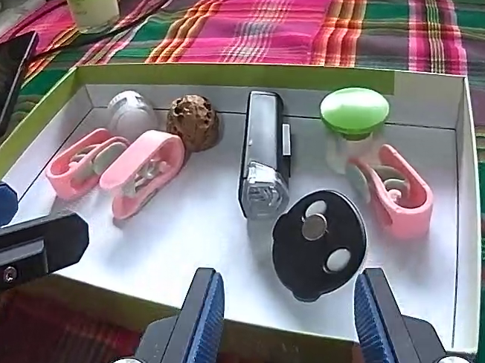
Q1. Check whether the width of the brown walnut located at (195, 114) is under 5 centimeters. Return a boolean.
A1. true

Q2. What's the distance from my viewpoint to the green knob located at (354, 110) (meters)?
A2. I'd say 0.21 meters.

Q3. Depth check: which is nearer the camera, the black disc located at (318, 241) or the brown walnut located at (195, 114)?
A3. Closer: the black disc

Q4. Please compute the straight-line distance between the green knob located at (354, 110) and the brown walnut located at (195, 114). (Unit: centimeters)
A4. Roughly 8 centimeters.

